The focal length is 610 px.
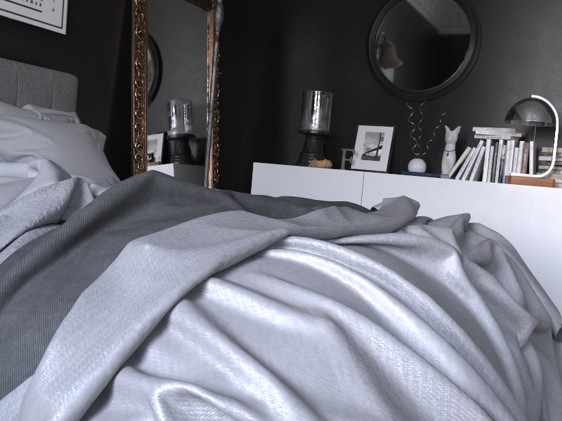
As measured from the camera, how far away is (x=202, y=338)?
3.27 feet

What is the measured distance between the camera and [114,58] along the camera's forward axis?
13.4ft

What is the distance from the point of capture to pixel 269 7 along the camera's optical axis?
541 centimetres

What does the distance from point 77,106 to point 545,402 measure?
3164mm

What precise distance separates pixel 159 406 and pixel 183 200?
2.34ft

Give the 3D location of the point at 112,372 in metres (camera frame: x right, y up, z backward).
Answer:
(-0.26, -0.25, -0.97)

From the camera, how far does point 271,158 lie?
5.44m

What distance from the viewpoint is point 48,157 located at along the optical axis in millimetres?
2784

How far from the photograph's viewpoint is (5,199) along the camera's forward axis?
164 centimetres

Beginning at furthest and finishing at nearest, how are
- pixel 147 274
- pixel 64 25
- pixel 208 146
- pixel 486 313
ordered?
pixel 208 146, pixel 64 25, pixel 486 313, pixel 147 274

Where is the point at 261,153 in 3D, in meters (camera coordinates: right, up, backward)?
(-0.17, 0.51, -5.49)

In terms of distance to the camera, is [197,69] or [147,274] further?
[197,69]

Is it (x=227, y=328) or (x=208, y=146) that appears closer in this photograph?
(x=227, y=328)

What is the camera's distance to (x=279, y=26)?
5375mm

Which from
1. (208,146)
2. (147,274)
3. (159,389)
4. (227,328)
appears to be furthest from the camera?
(208,146)

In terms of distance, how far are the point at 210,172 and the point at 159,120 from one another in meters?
0.70

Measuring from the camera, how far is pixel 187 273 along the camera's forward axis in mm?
1113

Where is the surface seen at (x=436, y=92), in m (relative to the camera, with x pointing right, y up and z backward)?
(1.21, 0.91, -4.66)

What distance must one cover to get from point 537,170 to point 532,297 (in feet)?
8.28

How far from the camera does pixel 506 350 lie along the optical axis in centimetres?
155

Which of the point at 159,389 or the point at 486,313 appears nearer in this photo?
the point at 159,389

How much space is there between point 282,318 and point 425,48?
4117 millimetres

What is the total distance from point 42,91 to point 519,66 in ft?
10.7
